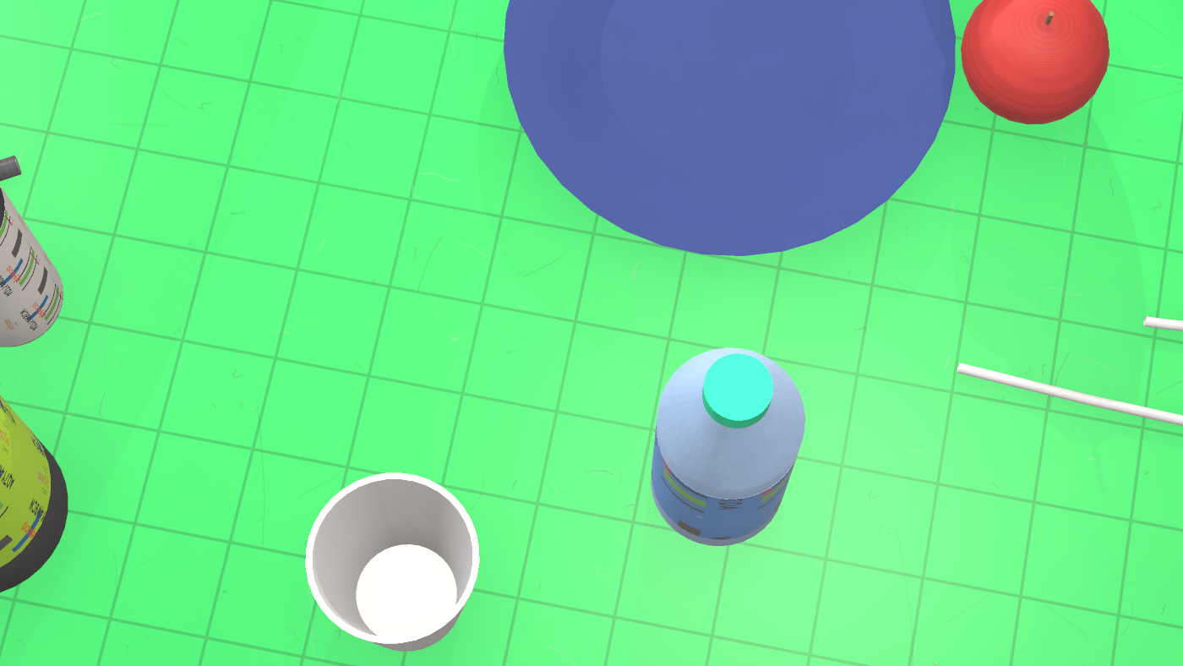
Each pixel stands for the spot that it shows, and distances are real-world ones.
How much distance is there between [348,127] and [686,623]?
31.3cm

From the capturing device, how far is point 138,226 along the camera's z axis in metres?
1.205

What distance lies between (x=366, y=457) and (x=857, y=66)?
12.92 inches

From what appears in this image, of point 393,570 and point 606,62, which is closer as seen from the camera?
point 393,570

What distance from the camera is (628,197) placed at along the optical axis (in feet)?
3.915

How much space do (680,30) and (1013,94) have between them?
0.180 m

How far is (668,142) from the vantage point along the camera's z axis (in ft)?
3.986

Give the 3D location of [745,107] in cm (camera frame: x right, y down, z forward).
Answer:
(8.0, -11.7, 122.1)

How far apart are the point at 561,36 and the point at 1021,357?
290 mm

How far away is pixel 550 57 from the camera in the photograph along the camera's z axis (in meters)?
1.219

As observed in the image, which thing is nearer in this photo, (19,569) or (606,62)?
(19,569)

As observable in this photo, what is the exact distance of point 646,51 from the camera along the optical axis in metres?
1.230

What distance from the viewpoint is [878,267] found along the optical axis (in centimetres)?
119.9

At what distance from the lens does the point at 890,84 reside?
3.995 ft

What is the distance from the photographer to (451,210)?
1208 millimetres

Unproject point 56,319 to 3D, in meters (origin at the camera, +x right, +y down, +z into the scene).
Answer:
(-0.271, -0.007, 1.185)
